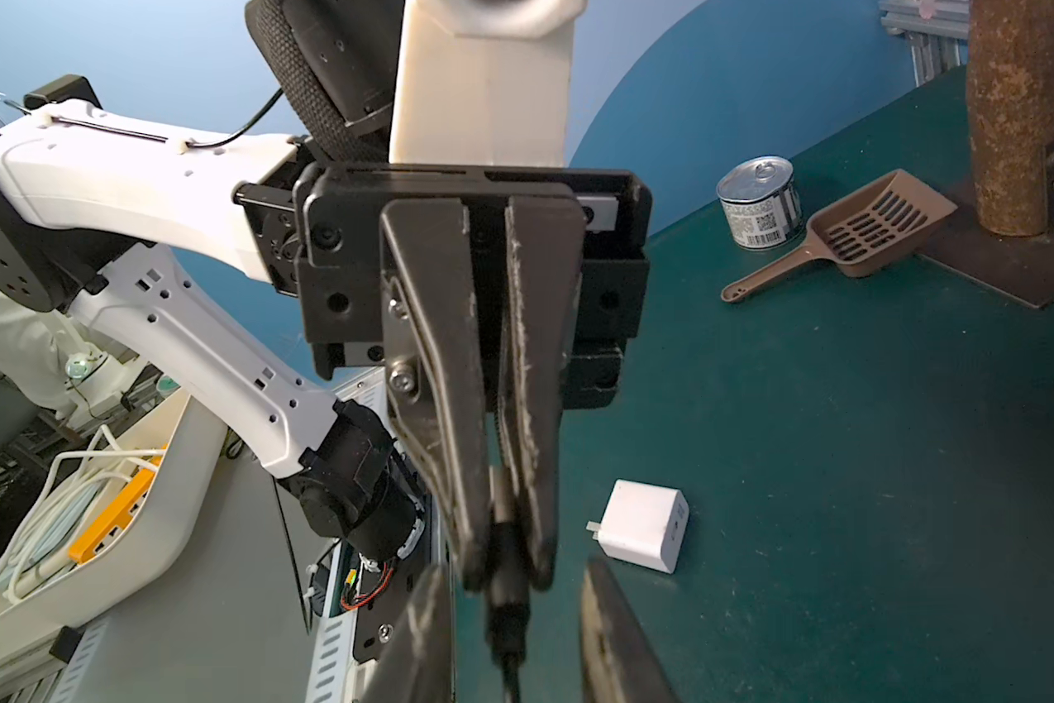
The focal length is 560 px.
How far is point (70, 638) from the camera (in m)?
0.67
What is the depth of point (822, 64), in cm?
69.5
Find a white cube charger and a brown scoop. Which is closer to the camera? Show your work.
White cube charger: pixel (638, 532), depth ≈ 39.9 cm
Brown scoop: pixel (870, 228), depth ≈ 54.2 cm
Depths: 39.9 < 54.2
Closer: white cube charger
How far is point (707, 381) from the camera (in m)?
0.51
